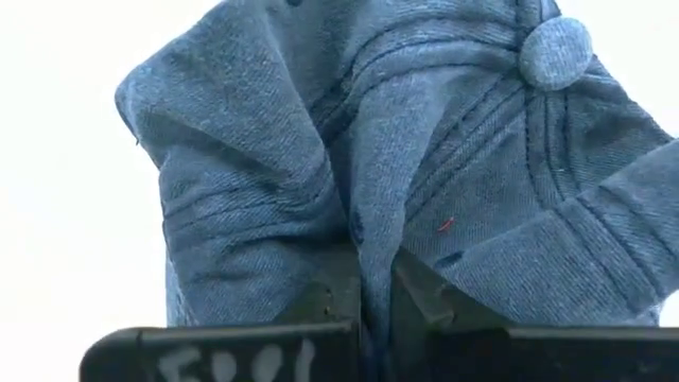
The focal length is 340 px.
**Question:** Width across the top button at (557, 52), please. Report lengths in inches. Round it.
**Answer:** 1

